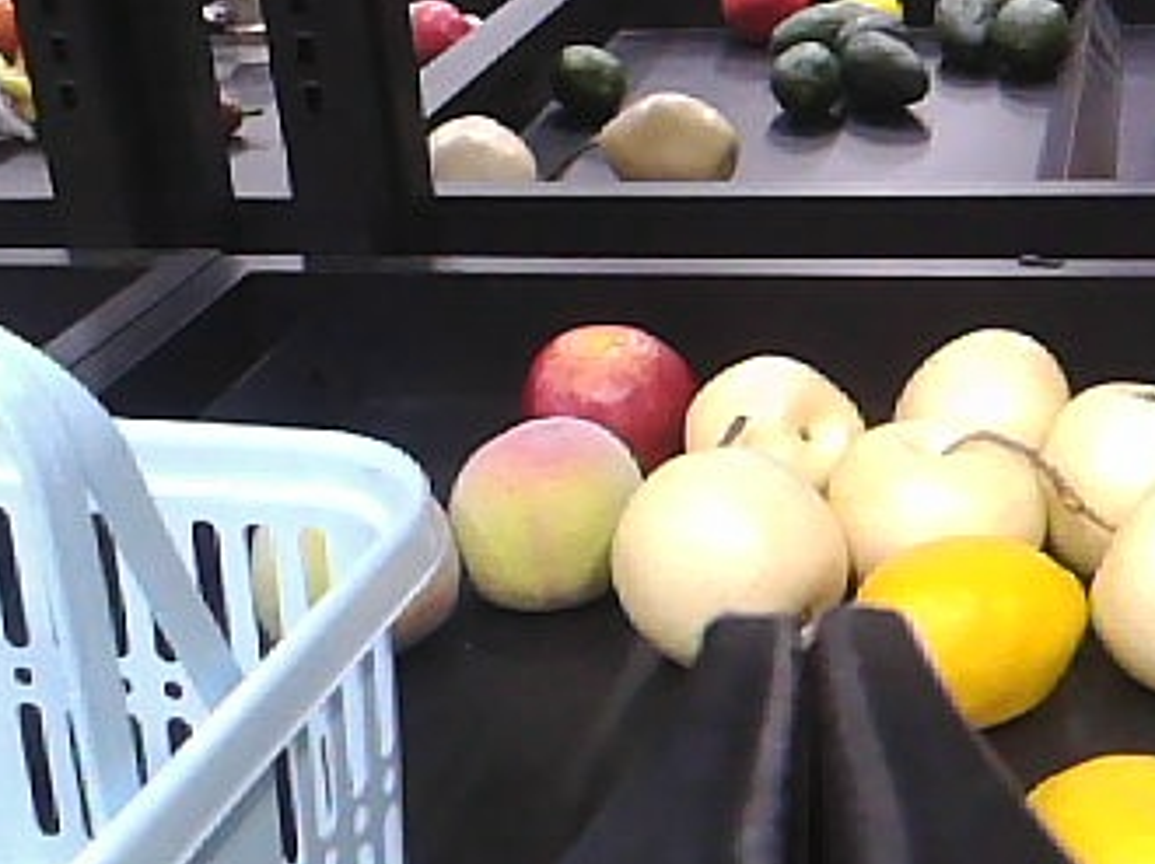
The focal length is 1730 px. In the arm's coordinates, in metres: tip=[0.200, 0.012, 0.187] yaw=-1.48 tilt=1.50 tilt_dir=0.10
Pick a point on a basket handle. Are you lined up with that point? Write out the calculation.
Basket handle: at (75, 463)
Going straight down, the gripper lands: below the image
Offset right in the image ≈ -0.129 m
Offset up in the image ≈ 0.178 m
Image right, in the arm's axes = (cos(yaw), sin(yaw)) = (cos(-1.48), sin(-1.48)) = (0.091, -0.996)
Image up, in the arm's axes = (-sin(yaw), cos(yaw)) = (0.996, 0.091)
Move = offset right × image right + offset up × image up = -0.129 × (0.091, -0.996) + 0.178 × (0.996, 0.091) = (0.166, 0.145) m
Goal = tip + move = (0.200, 0.012) + (0.166, 0.145) = (0.366, 0.157) m
Distance to move = √(0.166² + 0.145²) = 0.220 m
Lined up (within 0.02 m)? 0.220 ≥ 0.02, so no
